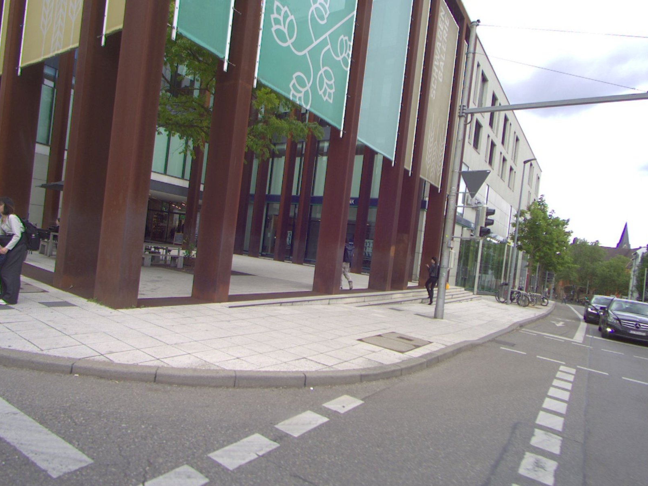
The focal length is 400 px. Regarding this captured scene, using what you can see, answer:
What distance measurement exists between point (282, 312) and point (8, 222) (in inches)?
187

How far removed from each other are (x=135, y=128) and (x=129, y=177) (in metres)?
0.76

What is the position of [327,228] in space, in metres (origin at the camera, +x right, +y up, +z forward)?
(0.12, 0.41, 11.93)

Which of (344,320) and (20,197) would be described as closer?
(344,320)

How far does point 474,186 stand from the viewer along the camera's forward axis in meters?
11.1

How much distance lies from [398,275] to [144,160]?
11547 millimetres

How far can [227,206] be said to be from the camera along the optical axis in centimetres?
805

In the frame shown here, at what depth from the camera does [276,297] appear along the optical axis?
9.76 metres

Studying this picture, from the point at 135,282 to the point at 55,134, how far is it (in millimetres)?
16848

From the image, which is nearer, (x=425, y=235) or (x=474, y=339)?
(x=474, y=339)

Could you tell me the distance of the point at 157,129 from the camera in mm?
6758

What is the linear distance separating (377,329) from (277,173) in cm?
2412

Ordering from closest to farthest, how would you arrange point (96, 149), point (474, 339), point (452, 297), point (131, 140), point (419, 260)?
1. point (131, 140)
2. point (96, 149)
3. point (474, 339)
4. point (452, 297)
5. point (419, 260)

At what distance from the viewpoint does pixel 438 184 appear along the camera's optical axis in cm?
1869

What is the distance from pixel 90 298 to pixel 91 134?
3060 mm

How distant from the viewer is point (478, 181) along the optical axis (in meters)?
11.0

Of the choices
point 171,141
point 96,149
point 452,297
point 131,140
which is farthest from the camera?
point 171,141

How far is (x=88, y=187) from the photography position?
775 centimetres

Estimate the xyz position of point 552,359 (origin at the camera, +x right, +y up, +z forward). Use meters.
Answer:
(4.63, -2.28, 8.04)

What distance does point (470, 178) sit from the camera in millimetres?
11163

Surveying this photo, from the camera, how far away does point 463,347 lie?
742cm

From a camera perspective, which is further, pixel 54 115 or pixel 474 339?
pixel 54 115

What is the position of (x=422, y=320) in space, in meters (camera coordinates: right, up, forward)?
(2.63, -1.98, 10.62)
